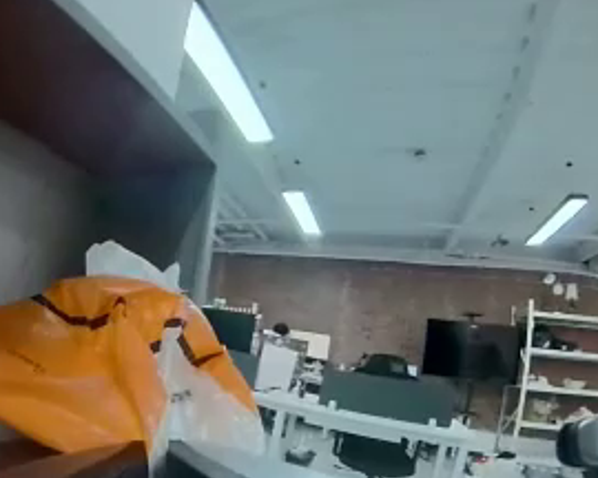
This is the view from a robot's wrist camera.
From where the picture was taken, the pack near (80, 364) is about 0.3ft away.
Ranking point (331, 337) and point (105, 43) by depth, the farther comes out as point (331, 337).
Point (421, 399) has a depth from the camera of 7.1ft.
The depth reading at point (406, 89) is 8.2ft.
